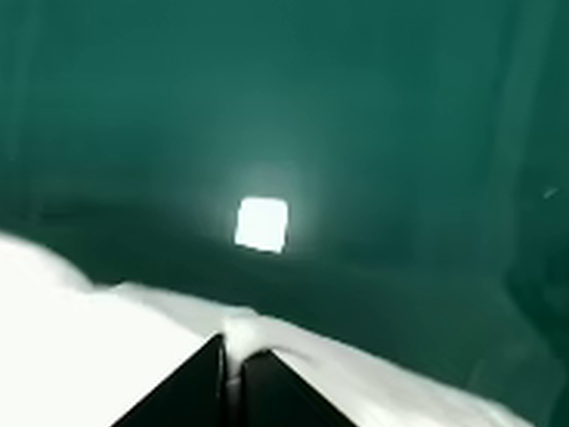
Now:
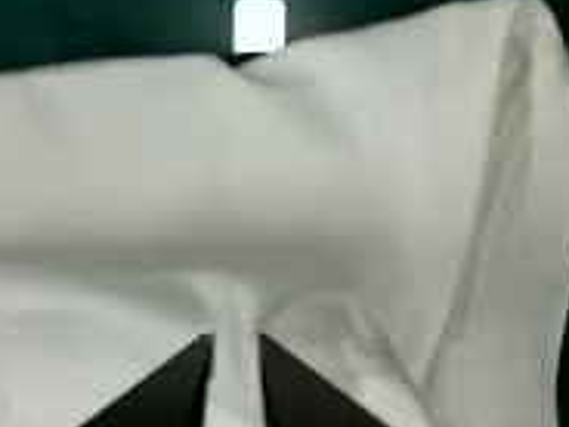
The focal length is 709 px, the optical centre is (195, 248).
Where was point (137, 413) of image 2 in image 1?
on the gripper
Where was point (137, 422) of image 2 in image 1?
on the gripper
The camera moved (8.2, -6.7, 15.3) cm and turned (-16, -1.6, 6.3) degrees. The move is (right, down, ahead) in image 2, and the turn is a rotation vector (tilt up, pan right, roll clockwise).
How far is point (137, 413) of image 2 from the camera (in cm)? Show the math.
Match in image 1: it moves with the camera, so can't triangulate
Estimated depth ≈ 12.2 cm
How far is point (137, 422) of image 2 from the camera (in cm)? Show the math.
Match in image 1: it moves with the camera, so can't triangulate
Estimated depth ≈ 11.8 cm
